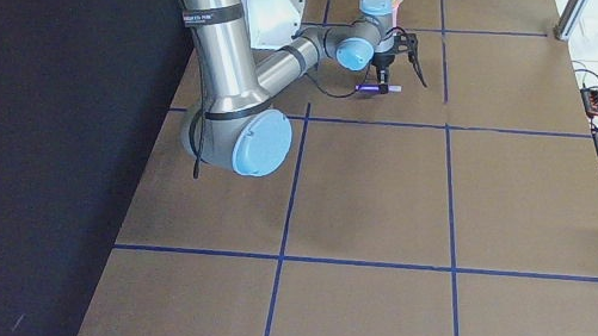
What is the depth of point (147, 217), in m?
1.079
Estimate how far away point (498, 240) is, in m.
1.050
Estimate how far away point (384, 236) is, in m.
1.055
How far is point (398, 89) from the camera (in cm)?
131.3
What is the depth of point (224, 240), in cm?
104.8
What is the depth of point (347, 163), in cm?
116.8
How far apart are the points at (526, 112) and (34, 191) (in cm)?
121.0
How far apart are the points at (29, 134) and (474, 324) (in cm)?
97.8
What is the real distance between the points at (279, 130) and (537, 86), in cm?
89.3
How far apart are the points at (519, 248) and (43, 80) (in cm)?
108.7
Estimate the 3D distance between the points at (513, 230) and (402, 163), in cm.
31.9
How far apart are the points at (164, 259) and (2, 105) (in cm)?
45.4
